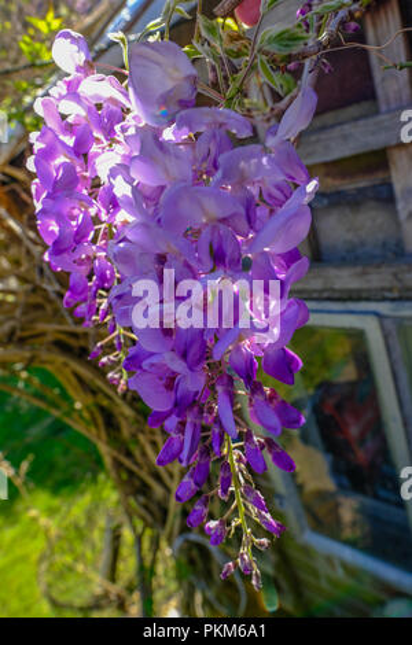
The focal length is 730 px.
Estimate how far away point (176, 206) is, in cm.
25.1
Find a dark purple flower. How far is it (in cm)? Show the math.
Location: (254, 453)
Opposite edges: (246, 431), (261, 472)
Apparent size = sqrt((261 - 246)**2 + (472 - 431)**2) = 44 px
True size ~ 1.8 cm
Depth = focal length * true size / apparent size = 730 * 1.8 / 44 = 29.9 cm
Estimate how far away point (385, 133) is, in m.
0.435
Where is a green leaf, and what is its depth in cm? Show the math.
Location: (283, 39)
Opposite edges: (258, 44), (308, 36)
Apparent size = sqrt((308 - 258)**2 + (44 - 36)**2) = 51 px
True size ~ 1.9 cm
Depth = focal length * true size / apparent size = 730 * 1.9 / 51 = 27.2 cm
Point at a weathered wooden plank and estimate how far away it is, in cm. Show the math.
Location: (350, 137)
Opposite edges: (300, 153), (400, 124)
Apparent size = sqrt((400 - 300)**2 + (153 - 124)**2) = 104 px
True size ~ 6.5 cm
Depth = focal length * true size / apparent size = 730 * 6.5 / 104 = 45.6 cm
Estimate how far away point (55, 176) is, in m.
0.311
